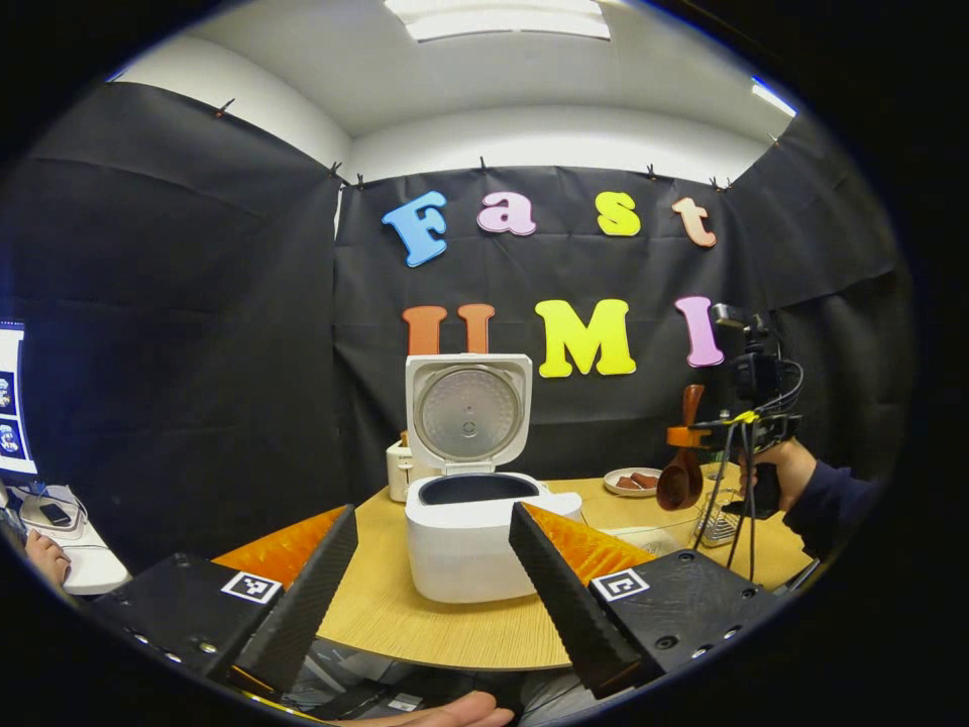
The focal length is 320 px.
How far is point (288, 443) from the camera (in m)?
0.84
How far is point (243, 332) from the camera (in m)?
0.74
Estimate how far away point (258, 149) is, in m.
0.69
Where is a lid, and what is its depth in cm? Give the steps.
Pixel: (468, 390)
Endpoints: (407, 413), (528, 413)
Apparent size = 528 − 407 = 121 px
Real size ≈ 21.5 cm
Distance from the camera = focal length × real size ÷ apparent size = 320 × 21.5 ÷ 121 = 56.9 cm
